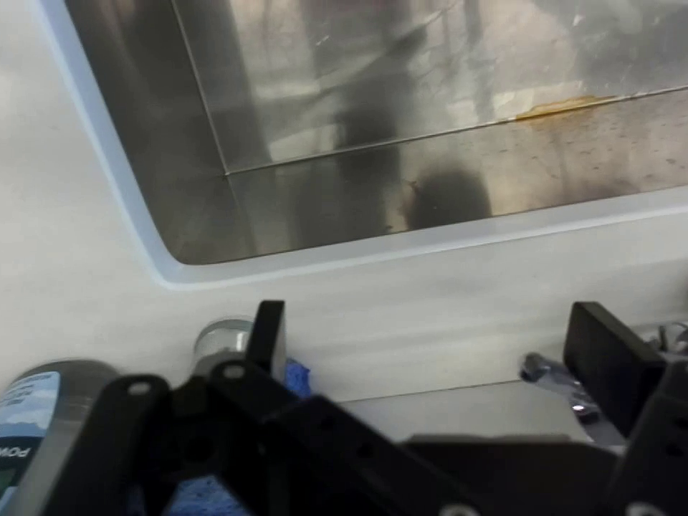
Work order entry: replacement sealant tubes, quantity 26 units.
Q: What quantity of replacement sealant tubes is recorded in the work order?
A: 26 units.
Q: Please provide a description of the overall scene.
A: The photograph looks down on a pale counter with a rectangular metal basin set into it, which has an orange-brown stain. A black gripper extends across the lower part of the view. Near it are a bottle with a printed label, something blue with a rough texture, and a shiny metallic object.
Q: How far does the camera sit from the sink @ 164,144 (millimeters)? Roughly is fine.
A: 300
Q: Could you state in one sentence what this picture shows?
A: The picture shows a black gripper above a light-coloured counter beside a metal sink, with a labelled bottle and a few other items nearby.
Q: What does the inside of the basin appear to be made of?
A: It appears to be made of metal.
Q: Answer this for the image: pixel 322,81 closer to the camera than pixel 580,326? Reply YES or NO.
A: NO
